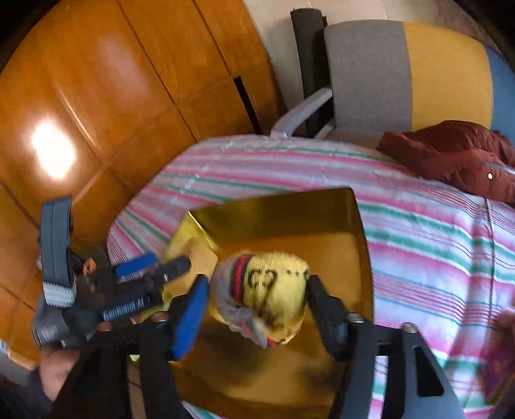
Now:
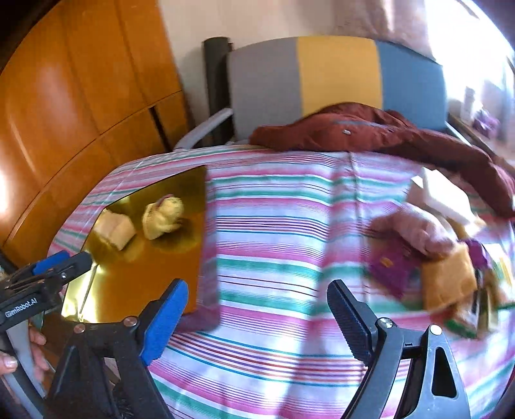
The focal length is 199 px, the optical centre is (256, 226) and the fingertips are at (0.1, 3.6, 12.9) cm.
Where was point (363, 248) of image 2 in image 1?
[485, 343]
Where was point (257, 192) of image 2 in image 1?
[407, 241]
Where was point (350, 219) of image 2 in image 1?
[484, 303]
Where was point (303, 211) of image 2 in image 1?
[451, 284]
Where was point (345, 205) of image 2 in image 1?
[482, 281]
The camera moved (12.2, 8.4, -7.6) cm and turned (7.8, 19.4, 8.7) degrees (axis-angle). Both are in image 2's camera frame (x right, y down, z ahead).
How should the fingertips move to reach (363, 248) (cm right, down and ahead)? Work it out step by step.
Match in image 1: (485, 343)
Lens distortion: too large to triangulate
Estimated depth ≈ 21.8 cm
Right of the camera ≈ 13.1 cm
Down from the camera ≈ 2.8 cm
Offset = (right, down, depth) − fingertips = (13.1, 2.8, 21.8) − (0.1, 3.6, 12.9) = (13.0, -0.8, 8.9) cm
Between the fingers? no
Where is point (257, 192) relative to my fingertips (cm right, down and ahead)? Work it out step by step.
Match in image 1: (407, 241)
Lens distortion: too large to triangulate
Estimated depth ≈ 33.2 cm
Right of the camera = (x − centre x) × depth ÷ focal length = (257 − 256) × 33.2 ÷ 199 = 0.2 cm
Down from the camera = (y − centre y) × depth ÷ focal length = (192 − 226) × 33.2 ÷ 199 = -5.7 cm
Offset = (right, down, depth) − fingertips = (0.2, -5.7, 33.2) − (0.1, 3.6, 12.9) = (0.1, -9.3, 20.3) cm
Between the fingers? no
